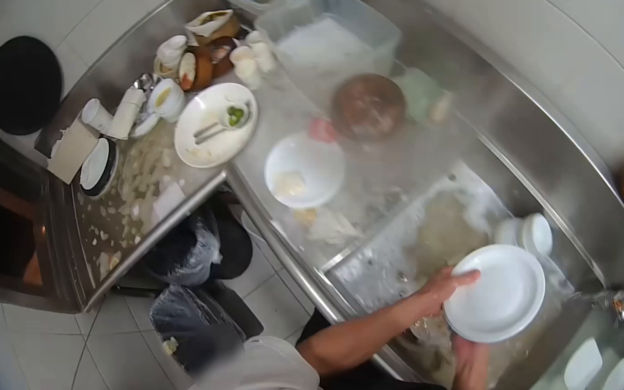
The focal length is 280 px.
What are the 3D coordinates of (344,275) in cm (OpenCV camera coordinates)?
(7.8, 20.8, 69.9)

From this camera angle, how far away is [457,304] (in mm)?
429

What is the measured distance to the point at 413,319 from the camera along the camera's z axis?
432 mm

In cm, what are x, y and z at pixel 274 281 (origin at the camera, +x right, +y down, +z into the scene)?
(-19.2, 42.3, 132.3)

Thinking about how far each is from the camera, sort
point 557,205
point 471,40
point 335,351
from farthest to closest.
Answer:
point 557,205
point 471,40
point 335,351

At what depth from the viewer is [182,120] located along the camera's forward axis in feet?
2.39

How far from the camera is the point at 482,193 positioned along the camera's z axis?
27.20 inches

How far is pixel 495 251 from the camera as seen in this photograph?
0.46 m

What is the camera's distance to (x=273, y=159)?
0.68 meters

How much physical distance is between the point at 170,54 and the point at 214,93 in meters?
0.26

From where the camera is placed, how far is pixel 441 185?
0.72m

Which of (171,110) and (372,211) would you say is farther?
(171,110)

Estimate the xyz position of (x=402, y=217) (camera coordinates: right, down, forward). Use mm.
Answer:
(244, 65, 735)

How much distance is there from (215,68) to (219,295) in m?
1.19

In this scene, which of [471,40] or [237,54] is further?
[237,54]

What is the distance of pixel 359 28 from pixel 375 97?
0.25 m

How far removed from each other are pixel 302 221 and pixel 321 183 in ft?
0.32

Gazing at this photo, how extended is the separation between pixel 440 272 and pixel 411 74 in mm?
497

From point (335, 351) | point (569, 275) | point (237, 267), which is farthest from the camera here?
point (237, 267)

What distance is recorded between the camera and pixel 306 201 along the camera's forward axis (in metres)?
0.63

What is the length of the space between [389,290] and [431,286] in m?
0.24

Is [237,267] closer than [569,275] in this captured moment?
No

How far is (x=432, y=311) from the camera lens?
1.472 feet
